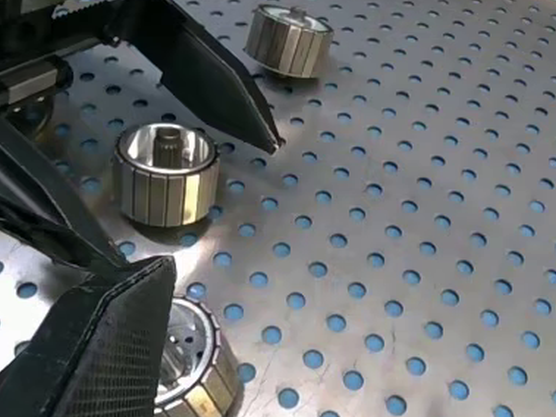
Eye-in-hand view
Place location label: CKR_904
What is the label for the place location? The place location label is CKR_904.
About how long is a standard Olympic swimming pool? 50 metres
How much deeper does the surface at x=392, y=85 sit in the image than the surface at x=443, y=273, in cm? 6.6 cm.
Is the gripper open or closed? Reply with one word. Open
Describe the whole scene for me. Black gripper fingers reach in from the left over a metal surface covered in rows of round holes. Three ridged, cylindrical metal parts sit on the surface: one near the top, one between the fingers, and one partly hidden behind the lower finger. The rest of the surface is empty.
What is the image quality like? The picture is fairly clear but a little soft, with bright reflections on the metal.
